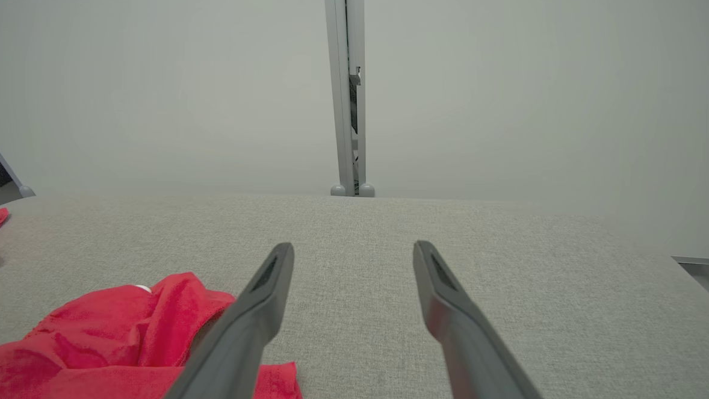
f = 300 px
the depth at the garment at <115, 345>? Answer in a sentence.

I'd estimate 6.9 inches.

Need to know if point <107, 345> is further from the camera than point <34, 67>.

no

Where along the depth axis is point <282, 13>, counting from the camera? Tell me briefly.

Maybe 21.6 inches.

